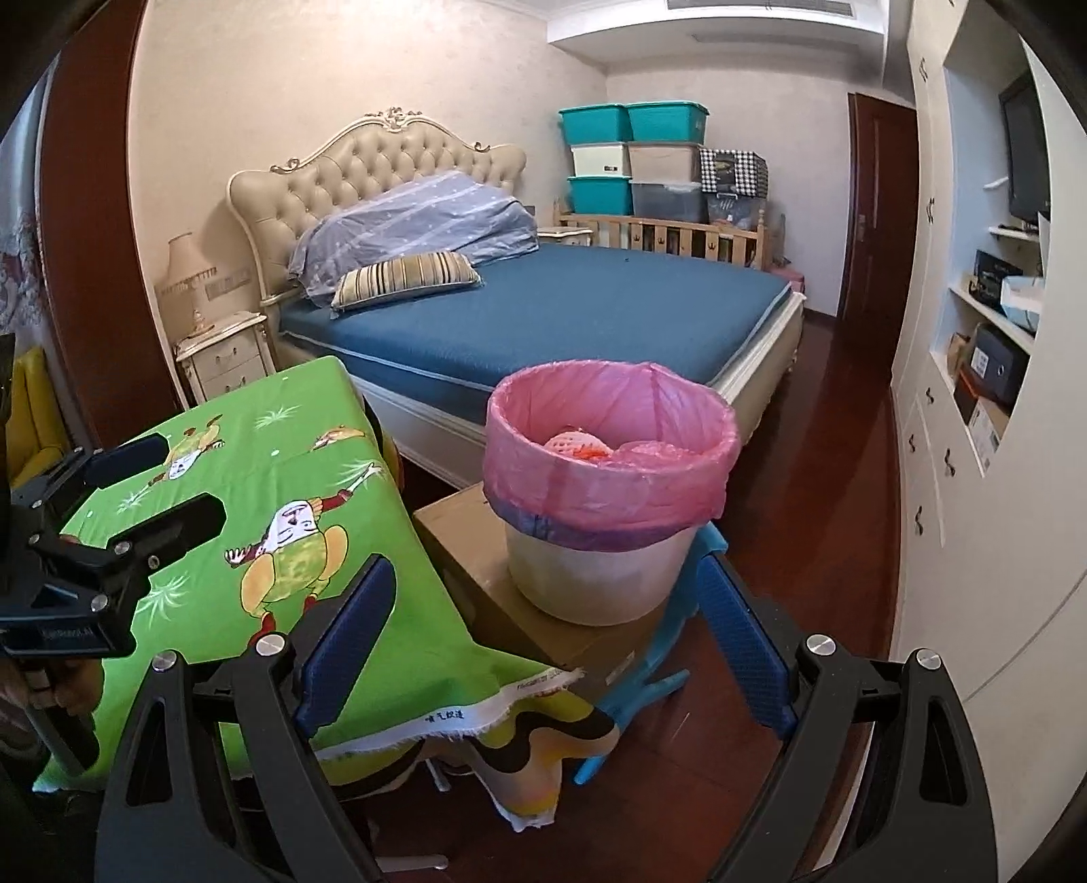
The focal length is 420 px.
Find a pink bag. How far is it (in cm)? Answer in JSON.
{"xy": [628, 501], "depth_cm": 28.9}
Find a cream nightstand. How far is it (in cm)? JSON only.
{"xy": [228, 356], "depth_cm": 139.3}
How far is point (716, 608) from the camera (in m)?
0.101
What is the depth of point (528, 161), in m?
2.719
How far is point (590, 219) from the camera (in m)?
3.074
